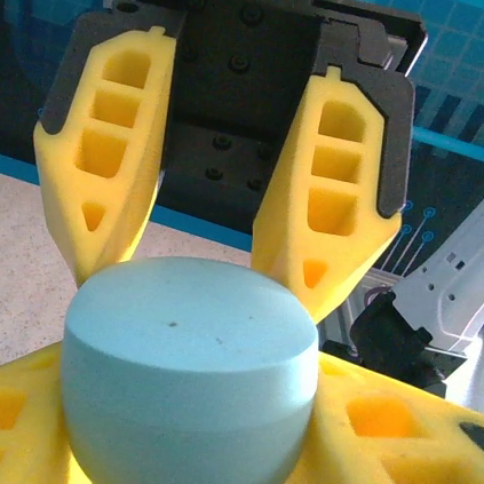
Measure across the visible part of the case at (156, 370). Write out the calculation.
Physical size ≈ 3.7 cm
Edges: (62, 370), (317, 370)
Apparent size = 317 - 62 = 255 px
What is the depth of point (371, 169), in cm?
9.9
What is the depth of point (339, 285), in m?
0.090
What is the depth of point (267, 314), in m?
0.070
